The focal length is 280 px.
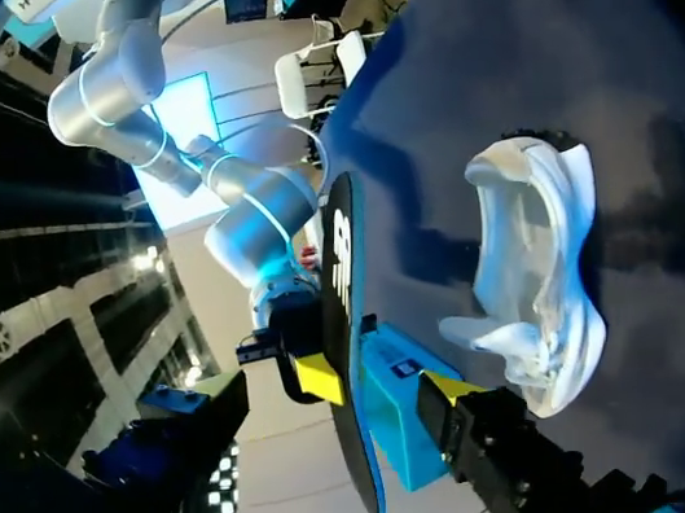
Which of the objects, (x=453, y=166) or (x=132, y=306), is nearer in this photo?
(x=453, y=166)

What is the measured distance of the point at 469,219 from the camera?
0.35 metres

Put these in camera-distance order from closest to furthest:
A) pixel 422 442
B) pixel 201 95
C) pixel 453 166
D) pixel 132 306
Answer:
pixel 453 166, pixel 422 442, pixel 201 95, pixel 132 306

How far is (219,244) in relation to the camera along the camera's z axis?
37.2 centimetres

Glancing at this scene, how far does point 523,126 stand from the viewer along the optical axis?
219 millimetres

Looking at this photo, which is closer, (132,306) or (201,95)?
(201,95)

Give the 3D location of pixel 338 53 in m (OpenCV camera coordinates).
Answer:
(-0.011, -1.180, 1.273)

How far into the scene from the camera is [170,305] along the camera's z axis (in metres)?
5.71

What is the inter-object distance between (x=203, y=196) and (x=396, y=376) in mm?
1858

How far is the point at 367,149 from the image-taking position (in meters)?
0.60

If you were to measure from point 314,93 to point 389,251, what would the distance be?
5.811 ft

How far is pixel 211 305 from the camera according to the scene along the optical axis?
91.83 inches

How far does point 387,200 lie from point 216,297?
2.21 metres

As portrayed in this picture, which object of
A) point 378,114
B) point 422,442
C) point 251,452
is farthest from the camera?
point 251,452

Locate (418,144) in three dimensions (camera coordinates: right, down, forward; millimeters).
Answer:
(126, -185, 414)

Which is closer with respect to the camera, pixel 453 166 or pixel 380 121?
pixel 453 166

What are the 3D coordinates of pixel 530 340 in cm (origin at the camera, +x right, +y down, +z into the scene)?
(13.1, 5.6, 15.1)

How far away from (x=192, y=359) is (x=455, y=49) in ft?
24.67

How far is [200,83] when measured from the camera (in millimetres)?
1237

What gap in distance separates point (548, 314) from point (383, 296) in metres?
0.60

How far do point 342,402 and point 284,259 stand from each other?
286 millimetres

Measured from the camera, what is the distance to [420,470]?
1.425 feet

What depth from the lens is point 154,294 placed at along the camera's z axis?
17.110 feet
